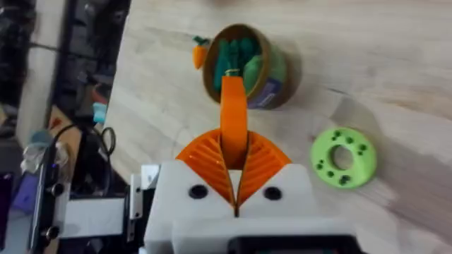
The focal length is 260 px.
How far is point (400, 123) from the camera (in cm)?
34.5
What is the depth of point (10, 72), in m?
2.394
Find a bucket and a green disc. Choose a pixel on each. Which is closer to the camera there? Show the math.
Bucket: at (264, 94), depth ≈ 41.7 cm
Green disc: at (349, 178), depth ≈ 36.7 cm
Compare the depths: 36.7 < 41.7
Answer: green disc
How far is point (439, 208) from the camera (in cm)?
31.0
